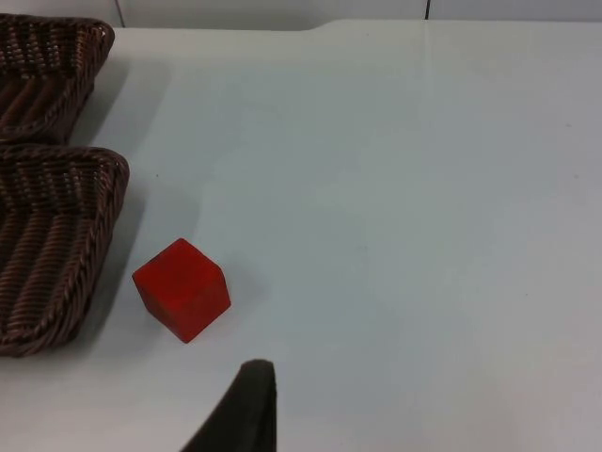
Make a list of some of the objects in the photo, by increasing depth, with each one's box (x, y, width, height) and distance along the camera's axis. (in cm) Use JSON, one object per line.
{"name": "red cube", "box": [133, 238, 97, 105], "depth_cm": 41.3}
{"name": "brown wicker basket", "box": [0, 145, 129, 211], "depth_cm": 51.4}
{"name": "brown wicker basket", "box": [0, 14, 115, 130], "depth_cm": 64.5}

